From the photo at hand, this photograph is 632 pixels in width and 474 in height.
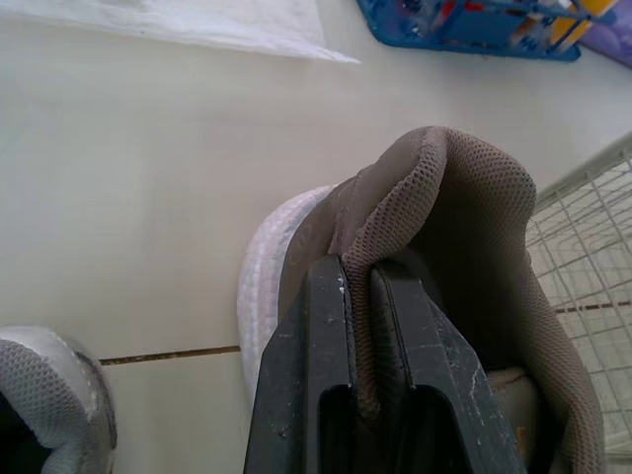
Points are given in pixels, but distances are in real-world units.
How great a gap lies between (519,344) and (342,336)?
0.06 m

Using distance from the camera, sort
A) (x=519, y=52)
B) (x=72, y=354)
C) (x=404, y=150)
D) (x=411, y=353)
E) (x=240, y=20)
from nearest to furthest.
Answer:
(x=411, y=353), (x=404, y=150), (x=72, y=354), (x=240, y=20), (x=519, y=52)

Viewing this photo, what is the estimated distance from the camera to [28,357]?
99 mm

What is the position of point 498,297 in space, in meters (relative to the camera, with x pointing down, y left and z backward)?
(0.016, -0.047, -0.101)

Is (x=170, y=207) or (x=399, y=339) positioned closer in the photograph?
(x=399, y=339)

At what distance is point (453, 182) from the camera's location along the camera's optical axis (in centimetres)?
9.2

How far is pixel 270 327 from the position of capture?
0.483ft

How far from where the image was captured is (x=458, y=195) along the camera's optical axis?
0.307ft

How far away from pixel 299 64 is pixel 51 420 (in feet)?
0.68

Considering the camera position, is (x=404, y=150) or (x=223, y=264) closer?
(x=404, y=150)

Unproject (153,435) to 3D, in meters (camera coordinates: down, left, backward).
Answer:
(0.067, 0.055, -0.128)

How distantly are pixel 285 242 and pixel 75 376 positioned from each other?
0.278 feet

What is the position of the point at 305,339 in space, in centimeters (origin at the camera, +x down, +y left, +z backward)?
(1.7, 0.2, -6.6)

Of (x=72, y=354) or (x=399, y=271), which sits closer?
(x=399, y=271)

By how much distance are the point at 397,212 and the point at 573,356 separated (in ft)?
0.18

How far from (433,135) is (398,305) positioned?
3.8 cm

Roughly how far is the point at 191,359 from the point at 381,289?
0.319 feet

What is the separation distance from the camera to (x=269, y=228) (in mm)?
166

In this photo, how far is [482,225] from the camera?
0.310ft

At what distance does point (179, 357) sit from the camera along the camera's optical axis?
145mm

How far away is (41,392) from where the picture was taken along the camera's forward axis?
0.10m

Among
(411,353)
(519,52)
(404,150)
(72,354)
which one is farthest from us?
(519,52)

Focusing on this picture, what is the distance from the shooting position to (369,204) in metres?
0.09
